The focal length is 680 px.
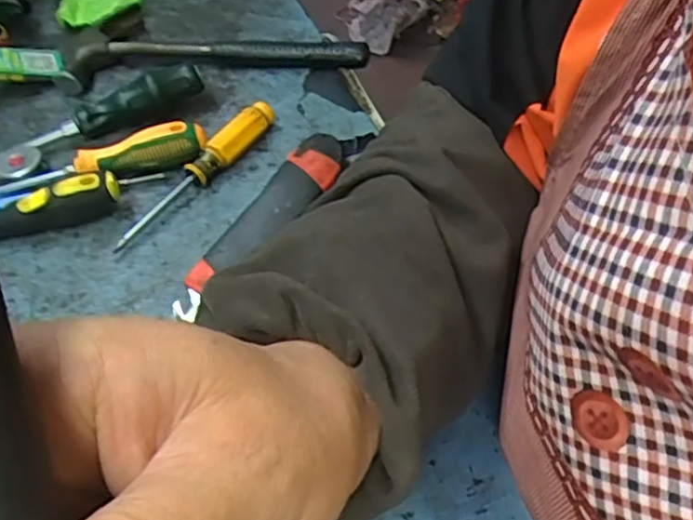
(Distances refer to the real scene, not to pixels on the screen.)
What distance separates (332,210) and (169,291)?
16.3 cm

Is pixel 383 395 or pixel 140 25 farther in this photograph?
pixel 140 25

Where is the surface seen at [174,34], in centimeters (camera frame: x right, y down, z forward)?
(-15.7, -20.5, 61.6)

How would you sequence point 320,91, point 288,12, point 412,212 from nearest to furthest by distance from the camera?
point 412,212 < point 320,91 < point 288,12

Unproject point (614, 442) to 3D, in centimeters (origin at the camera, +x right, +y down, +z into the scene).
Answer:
(7.1, 4.9, 18.0)

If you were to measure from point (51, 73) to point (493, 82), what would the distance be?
409 millimetres

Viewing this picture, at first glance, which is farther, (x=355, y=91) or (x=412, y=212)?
(x=355, y=91)

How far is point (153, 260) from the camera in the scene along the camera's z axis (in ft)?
1.395

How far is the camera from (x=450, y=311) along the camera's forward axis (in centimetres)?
24.8

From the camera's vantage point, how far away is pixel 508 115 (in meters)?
0.312

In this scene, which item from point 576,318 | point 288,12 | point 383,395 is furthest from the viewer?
point 288,12

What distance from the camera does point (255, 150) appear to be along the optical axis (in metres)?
0.489

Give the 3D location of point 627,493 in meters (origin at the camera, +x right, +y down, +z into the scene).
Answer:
(0.075, 0.062, 0.179)

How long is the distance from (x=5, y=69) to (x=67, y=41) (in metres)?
0.078

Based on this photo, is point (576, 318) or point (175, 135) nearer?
point (576, 318)

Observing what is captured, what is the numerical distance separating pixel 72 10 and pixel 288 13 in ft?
0.728

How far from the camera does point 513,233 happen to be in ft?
1.018

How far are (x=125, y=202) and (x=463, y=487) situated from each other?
0.291 m

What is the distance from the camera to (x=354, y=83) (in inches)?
22.63

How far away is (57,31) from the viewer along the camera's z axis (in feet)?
2.136

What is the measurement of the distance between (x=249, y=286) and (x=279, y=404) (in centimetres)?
6.9

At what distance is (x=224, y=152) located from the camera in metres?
0.465

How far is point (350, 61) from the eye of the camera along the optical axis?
20.92 inches
